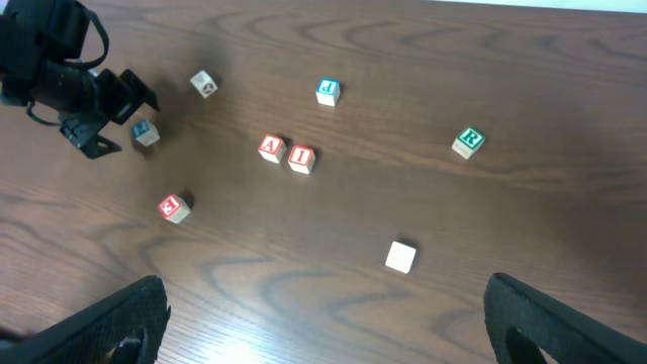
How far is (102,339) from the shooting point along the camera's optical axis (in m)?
0.071

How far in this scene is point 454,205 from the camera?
46.5 cm

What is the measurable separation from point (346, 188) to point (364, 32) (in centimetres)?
31.0

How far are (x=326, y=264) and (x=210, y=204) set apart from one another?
0.208 m

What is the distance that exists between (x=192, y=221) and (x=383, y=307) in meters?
0.314

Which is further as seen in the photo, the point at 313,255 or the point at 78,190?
the point at 78,190

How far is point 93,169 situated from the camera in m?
0.581

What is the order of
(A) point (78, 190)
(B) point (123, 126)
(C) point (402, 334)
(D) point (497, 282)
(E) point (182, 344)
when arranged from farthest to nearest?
(B) point (123, 126), (A) point (78, 190), (E) point (182, 344), (C) point (402, 334), (D) point (497, 282)

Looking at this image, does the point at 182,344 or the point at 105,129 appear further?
the point at 105,129

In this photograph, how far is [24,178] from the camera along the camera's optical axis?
596 millimetres

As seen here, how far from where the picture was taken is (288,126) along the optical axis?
55.5 centimetres

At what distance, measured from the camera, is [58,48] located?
384mm

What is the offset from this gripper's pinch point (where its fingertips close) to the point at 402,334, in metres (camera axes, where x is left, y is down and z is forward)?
(-0.105, 0.161, 0.320)

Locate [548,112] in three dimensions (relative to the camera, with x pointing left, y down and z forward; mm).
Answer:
(-349, -103, 497)

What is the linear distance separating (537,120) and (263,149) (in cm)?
42.1

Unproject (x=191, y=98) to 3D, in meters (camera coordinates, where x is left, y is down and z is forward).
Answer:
(0.240, -0.152, 0.608)

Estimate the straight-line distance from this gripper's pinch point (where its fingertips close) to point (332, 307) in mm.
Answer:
370

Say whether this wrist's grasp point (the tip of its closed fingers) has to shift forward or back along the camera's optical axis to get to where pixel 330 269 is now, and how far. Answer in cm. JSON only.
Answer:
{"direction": "forward", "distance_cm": 36.3}

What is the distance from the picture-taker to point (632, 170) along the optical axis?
448mm

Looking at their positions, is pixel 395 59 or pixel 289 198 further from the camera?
pixel 395 59

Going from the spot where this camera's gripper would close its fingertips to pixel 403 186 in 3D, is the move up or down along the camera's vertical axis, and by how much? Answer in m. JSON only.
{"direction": "up", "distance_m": 0.026}

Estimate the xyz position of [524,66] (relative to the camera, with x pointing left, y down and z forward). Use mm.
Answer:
(-335, -187, 534)

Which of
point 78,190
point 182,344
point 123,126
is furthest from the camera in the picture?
point 123,126

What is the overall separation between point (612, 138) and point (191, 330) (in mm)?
658

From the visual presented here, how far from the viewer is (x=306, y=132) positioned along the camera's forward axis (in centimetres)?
54.5

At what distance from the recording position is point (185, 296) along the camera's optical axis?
1.552ft

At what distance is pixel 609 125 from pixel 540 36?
0.186 m
